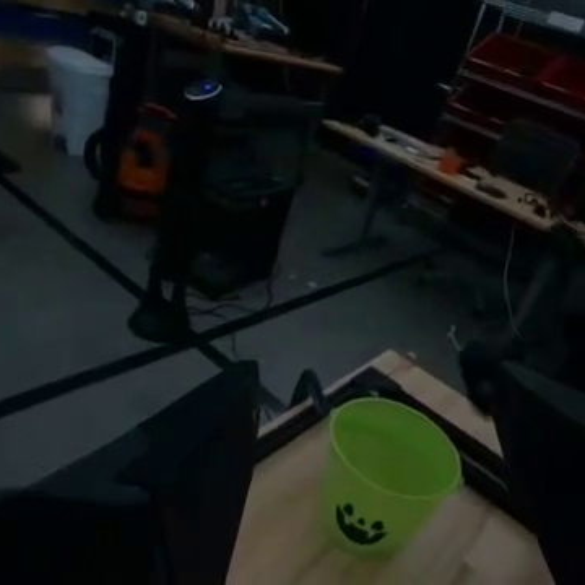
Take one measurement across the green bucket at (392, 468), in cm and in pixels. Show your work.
True size ≈ 16.2 cm
Edges: (383, 553), (401, 404)
Apparent size = sqrt((401 - 383)^2 + (553 - 404)^2) = 150 px
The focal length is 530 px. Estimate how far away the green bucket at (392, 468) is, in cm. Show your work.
Distance from the camera = focal length * true size / apparent size = 530 * 16.2 / 150 = 57.2 cm
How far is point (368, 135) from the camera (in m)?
3.291
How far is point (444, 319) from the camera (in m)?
3.180
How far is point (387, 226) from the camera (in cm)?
429.5
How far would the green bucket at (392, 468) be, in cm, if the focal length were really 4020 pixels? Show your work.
Distance from the camera = focal length * true size / apparent size = 4020 * 16.2 / 150 = 434.2 cm
